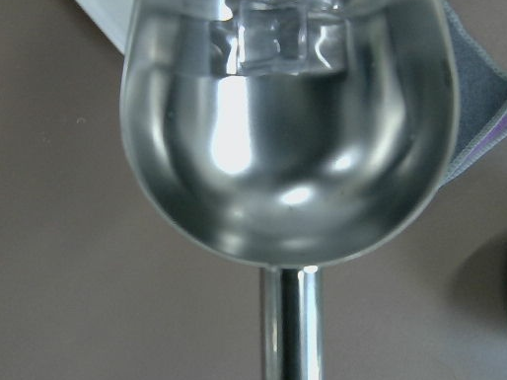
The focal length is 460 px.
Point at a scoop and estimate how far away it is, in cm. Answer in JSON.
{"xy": [290, 96], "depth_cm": 13.0}
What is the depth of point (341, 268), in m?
0.34
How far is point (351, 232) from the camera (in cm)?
12.3
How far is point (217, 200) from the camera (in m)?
0.13
